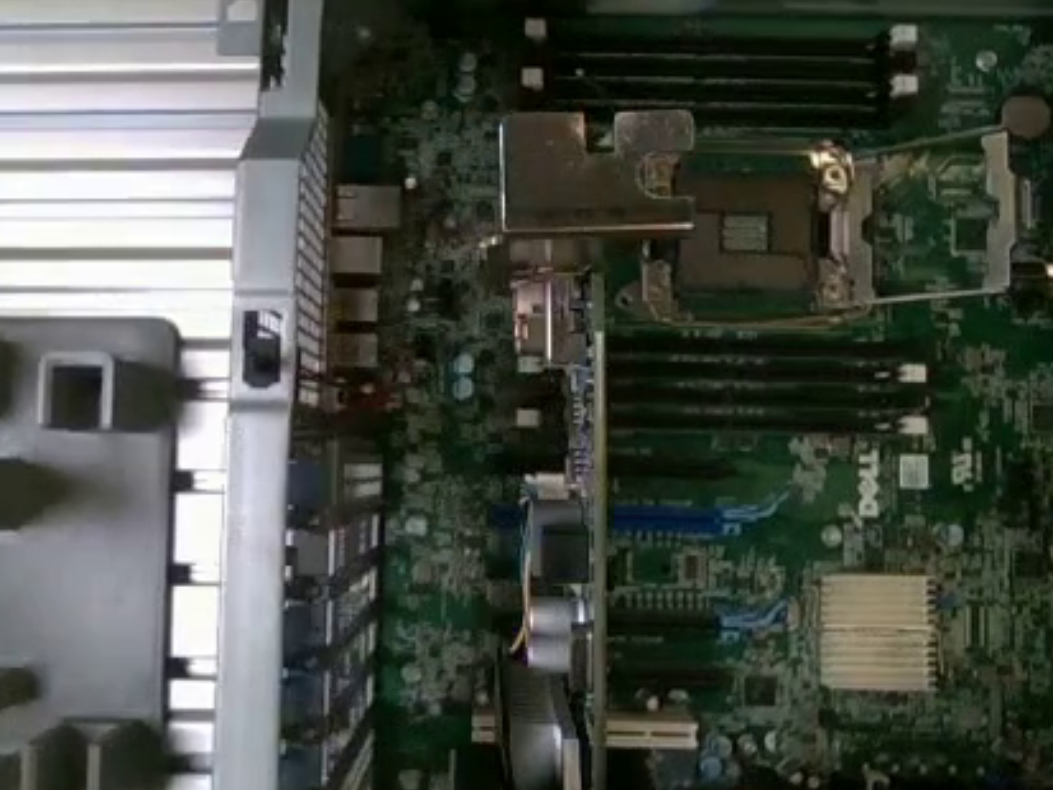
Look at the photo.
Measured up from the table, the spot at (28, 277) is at 0.0 centimetres.
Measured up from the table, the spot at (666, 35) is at 1.5 centimetres.
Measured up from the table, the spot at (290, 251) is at 16.6 centimetres.
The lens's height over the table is 41.6 centimetres.
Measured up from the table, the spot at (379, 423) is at 1.9 centimetres.
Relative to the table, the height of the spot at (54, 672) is 0.0 centimetres.
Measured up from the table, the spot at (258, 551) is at 16.5 centimetres.
